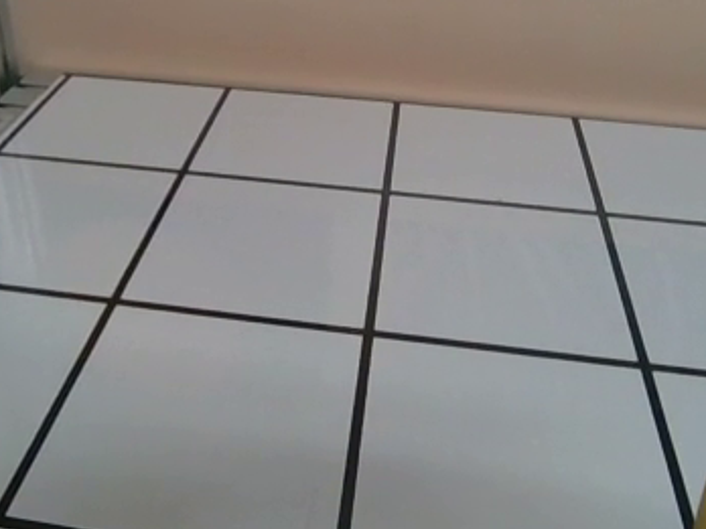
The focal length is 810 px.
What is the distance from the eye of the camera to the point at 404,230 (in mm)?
361

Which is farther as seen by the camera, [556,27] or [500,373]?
[556,27]

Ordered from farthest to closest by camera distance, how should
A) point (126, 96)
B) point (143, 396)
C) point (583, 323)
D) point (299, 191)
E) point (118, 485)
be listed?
1. point (126, 96)
2. point (299, 191)
3. point (583, 323)
4. point (143, 396)
5. point (118, 485)

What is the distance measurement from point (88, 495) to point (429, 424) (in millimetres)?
110

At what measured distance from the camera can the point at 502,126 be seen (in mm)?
446

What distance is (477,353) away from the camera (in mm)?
300

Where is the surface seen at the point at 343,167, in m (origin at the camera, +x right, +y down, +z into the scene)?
(-0.005, -0.049, 0.401)

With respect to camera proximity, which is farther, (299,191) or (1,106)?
(1,106)

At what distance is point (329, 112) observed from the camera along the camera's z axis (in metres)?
0.45

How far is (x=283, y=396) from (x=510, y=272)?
0.12 meters

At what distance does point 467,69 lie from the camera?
48.5cm

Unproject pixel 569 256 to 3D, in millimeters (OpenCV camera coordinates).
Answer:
(92, -4, 351)

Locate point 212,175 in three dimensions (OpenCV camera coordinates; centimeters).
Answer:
(-6.9, -4.4, 38.9)

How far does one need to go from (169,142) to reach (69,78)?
0.10 metres

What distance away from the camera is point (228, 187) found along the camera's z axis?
381 millimetres

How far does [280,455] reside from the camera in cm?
25.7

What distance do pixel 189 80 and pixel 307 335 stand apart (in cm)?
26.7

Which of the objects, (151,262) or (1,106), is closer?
(151,262)

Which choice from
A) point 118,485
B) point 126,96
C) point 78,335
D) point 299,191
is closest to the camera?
point 118,485

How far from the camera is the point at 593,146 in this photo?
432 millimetres

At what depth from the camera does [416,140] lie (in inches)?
16.87

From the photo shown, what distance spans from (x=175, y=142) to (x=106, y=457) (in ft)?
0.67

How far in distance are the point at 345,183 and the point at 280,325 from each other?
0.11 m
